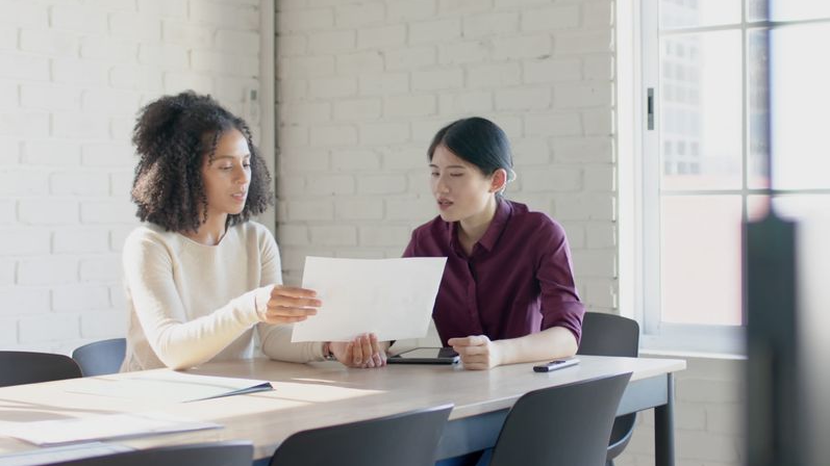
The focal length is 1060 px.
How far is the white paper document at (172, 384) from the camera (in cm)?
193.3
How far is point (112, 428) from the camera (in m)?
1.52
